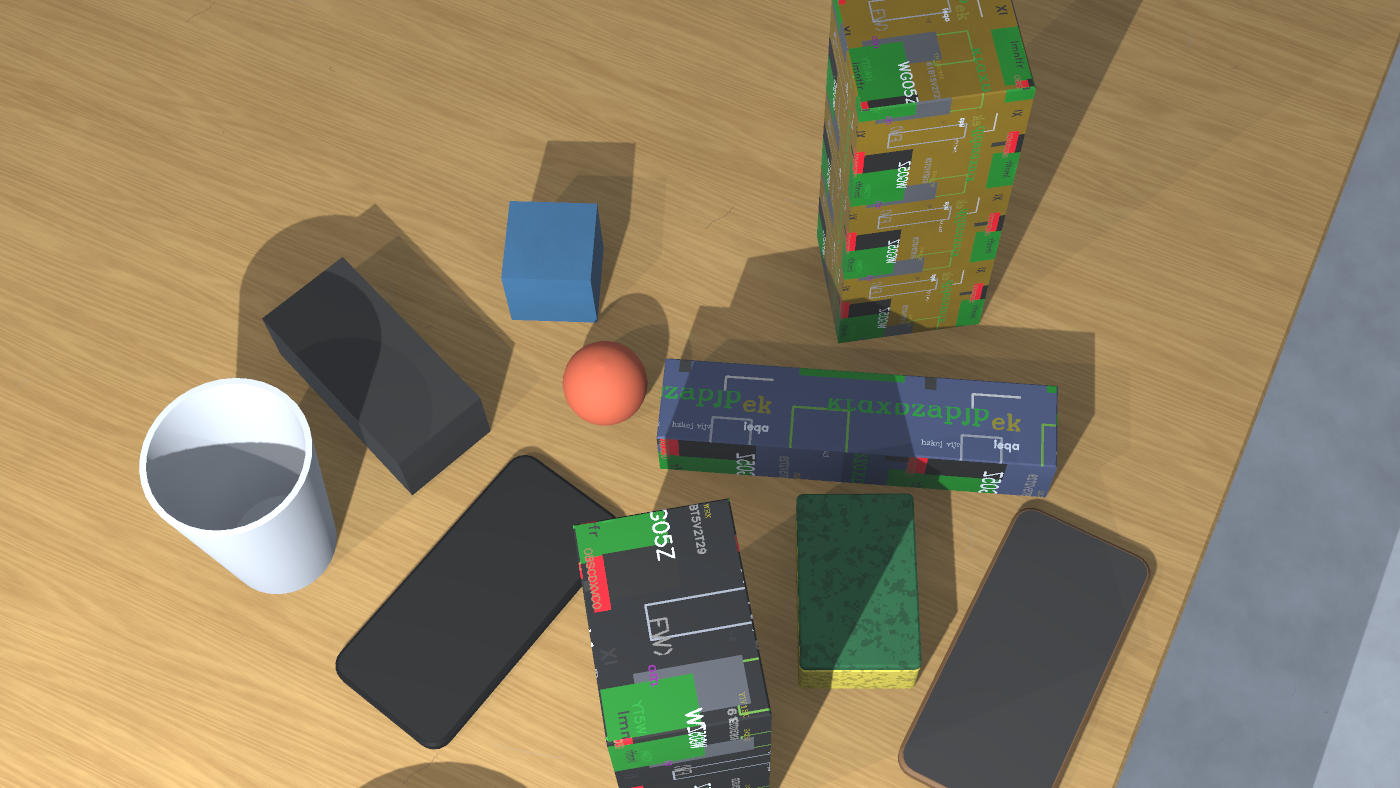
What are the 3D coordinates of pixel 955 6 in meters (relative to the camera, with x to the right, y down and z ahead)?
(0.109, -0.166, 0.780)

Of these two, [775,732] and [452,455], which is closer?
[775,732]

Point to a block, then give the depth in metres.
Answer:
[378, 375], 0.905 metres

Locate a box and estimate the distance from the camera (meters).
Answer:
[675,649], 0.715 meters

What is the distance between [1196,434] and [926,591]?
163 mm

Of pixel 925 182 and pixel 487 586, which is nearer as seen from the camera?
pixel 925 182

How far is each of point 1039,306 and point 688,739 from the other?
0.354m

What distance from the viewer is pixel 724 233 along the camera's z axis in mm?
981

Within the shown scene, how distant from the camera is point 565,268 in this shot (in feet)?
3.025

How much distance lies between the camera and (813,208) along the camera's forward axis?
986 millimetres

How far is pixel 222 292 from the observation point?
973 millimetres

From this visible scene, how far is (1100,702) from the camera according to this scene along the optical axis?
86.5 cm

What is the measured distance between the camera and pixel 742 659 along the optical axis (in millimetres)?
713

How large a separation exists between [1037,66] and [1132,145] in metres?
0.072

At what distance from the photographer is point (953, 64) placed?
0.767 meters

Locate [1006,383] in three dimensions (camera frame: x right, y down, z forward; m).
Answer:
(0.151, -0.005, 0.895)

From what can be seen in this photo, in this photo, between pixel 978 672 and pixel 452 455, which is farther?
pixel 452 455

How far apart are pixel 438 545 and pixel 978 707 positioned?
0.273 m

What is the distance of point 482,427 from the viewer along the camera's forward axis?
924 mm
